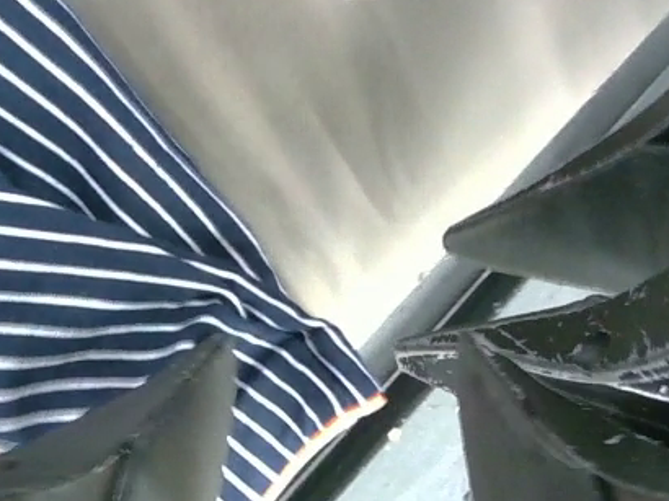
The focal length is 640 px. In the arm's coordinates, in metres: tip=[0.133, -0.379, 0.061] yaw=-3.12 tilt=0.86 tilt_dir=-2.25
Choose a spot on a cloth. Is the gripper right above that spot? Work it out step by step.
Cloth: at (22, 248)
Spot straight below the gripper: (276, 314)
Error right in the picture: about -0.059 m
Error up in the picture: about 0.025 m
Picture right, in the arm's axes = (cos(yaw), sin(yaw)) = (cos(-3.12), sin(-3.12)) = (-1.000, -0.022)
Picture up, in the arm's axes = (-sin(yaw), cos(yaw)) = (0.022, -1.000)
Move = error right * picture right + error up * picture up = -0.059 * (-1.000, -0.022) + 0.025 * (0.022, -1.000) = (0.060, -0.024) m
Goal = tip + move = (0.133, -0.379) + (0.060, -0.024) = (0.193, -0.403) m
Length of the move = sqrt(0.060^2 + (-0.024)^2) = 0.065 m
Lined up (within 0.02 m)? 0.065 >= 0.02, so no
